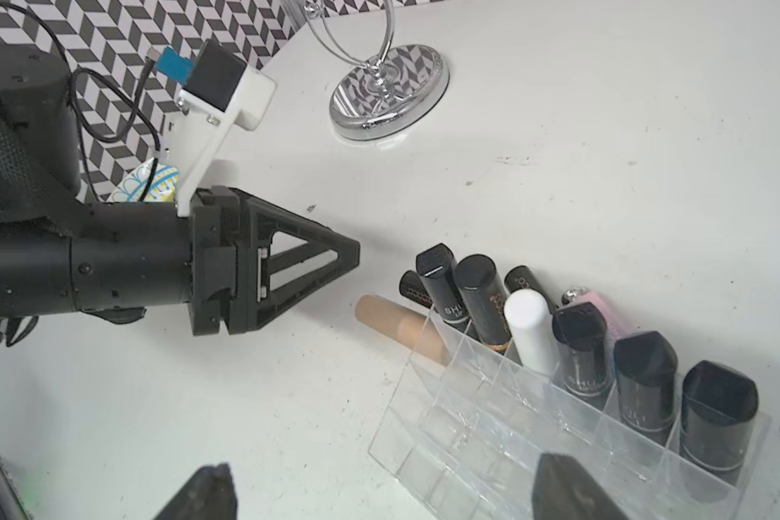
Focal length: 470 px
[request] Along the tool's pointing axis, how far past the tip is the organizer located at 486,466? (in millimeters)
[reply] 111 millimeters
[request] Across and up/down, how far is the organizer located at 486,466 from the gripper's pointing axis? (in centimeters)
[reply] right: 6.9 centimeters and down: 14.7 centimeters
